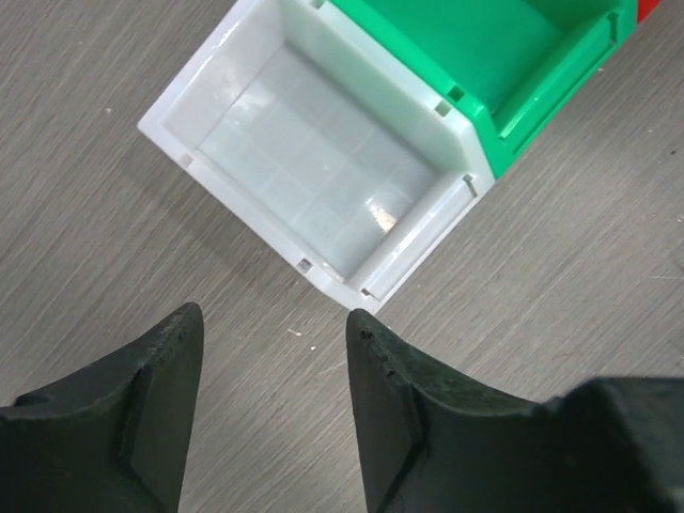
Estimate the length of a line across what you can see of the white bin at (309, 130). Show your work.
True size ≈ 18.2 cm
Opposite edges: (207, 39), (436, 243)
Size in pixels = √((436 − 207)² + (243 − 39)²) = 307 px
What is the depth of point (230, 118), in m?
0.330
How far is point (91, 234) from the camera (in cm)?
34.8
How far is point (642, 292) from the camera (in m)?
0.313
